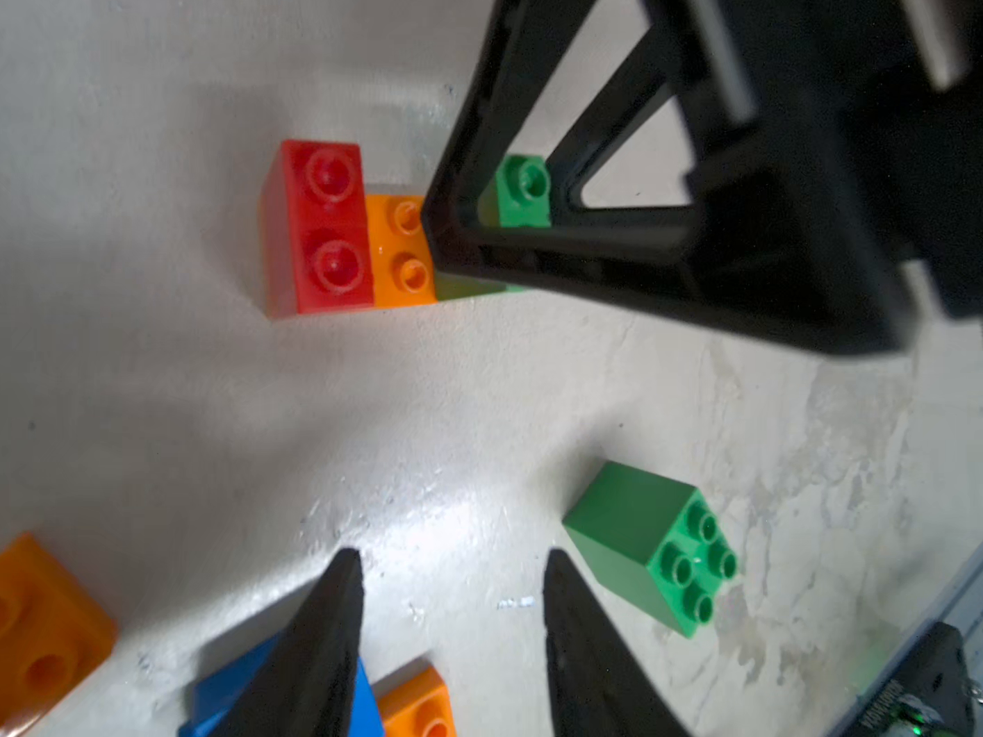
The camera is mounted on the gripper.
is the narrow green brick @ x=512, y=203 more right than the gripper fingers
yes
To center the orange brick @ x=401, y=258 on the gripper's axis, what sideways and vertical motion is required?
1.3 centimetres to the left, 4.8 centimetres up
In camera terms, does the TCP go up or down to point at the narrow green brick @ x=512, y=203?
up
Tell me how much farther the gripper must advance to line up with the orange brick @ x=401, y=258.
4.4 centimetres
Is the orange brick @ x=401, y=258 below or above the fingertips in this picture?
above
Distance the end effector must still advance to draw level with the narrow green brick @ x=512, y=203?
5.3 centimetres
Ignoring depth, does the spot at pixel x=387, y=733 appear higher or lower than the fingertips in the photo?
lower
